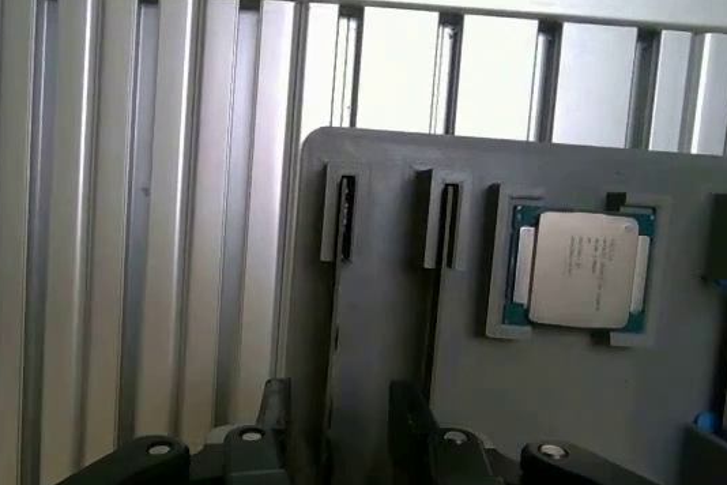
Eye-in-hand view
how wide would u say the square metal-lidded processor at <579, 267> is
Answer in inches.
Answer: 1.5 in
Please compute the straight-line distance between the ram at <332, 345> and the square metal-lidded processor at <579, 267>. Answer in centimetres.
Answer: 9.6 cm
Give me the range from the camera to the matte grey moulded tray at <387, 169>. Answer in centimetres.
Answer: 20.8 cm
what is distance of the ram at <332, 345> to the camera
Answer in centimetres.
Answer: 20.8 cm
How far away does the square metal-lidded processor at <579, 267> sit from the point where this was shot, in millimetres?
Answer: 195 mm
